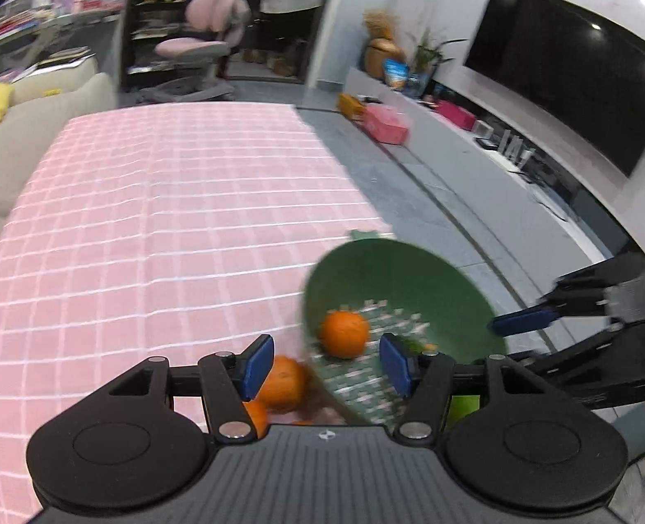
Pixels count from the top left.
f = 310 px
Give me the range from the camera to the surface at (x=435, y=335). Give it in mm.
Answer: 321
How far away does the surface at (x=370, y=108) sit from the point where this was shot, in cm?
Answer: 187.6
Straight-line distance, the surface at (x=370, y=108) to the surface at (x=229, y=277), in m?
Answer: 1.920
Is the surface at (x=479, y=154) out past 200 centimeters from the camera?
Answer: No
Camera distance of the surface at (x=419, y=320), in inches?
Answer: 13.2
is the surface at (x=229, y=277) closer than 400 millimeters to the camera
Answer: Yes
